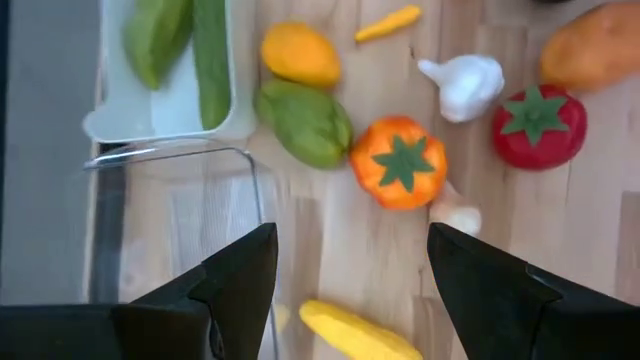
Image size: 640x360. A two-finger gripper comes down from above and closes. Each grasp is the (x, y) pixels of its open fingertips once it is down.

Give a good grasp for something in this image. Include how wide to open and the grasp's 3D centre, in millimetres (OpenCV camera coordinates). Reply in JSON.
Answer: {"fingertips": [[419, 103], [508, 71]], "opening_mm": 81, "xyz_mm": [125, -86, 287]}

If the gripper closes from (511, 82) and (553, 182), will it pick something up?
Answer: Yes

